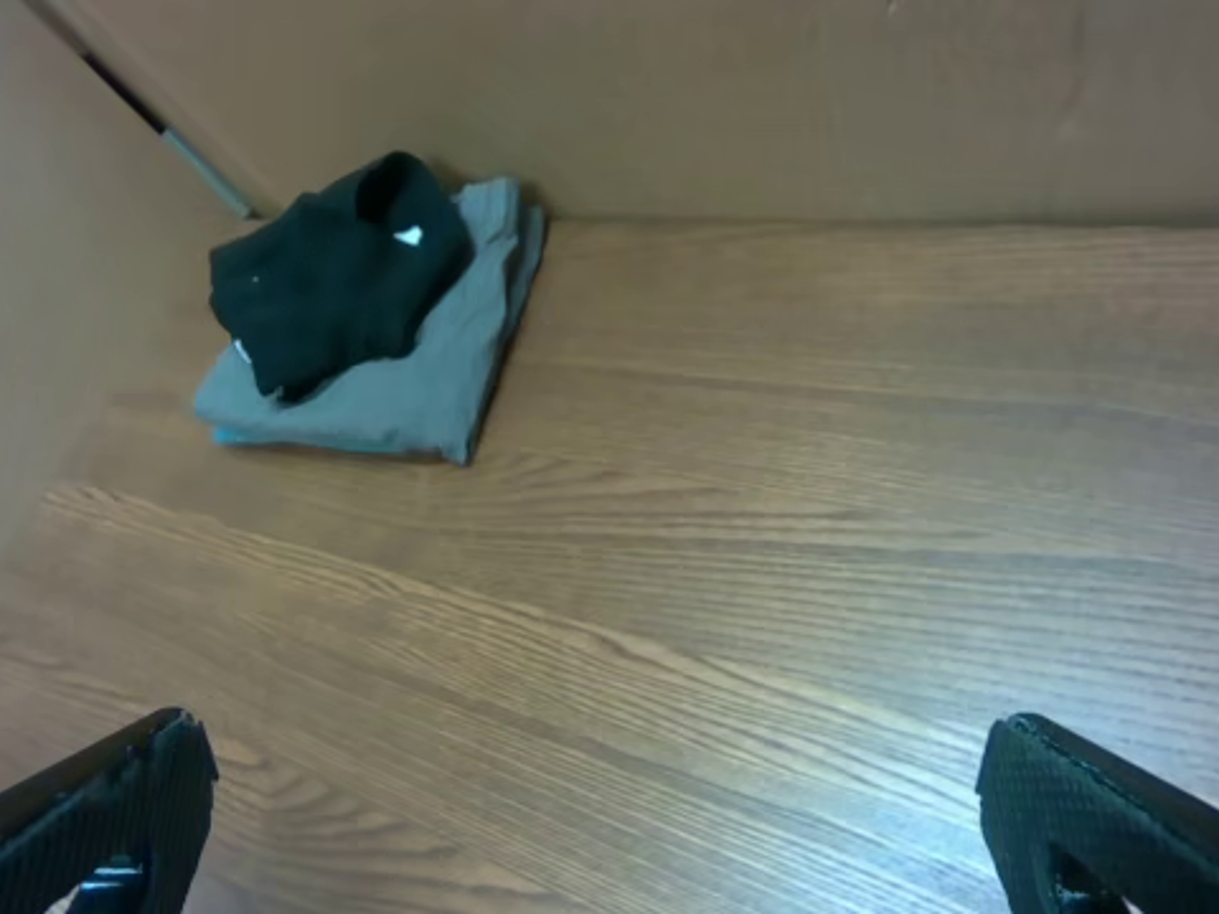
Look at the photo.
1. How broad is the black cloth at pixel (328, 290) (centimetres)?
Roughly 21.8 centimetres.
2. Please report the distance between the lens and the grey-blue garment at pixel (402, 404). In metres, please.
Roughly 0.677 metres.
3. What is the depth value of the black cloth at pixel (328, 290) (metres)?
Roughly 0.694 metres.
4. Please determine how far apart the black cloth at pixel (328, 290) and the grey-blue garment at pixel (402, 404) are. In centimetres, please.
Roughly 11.9 centimetres.
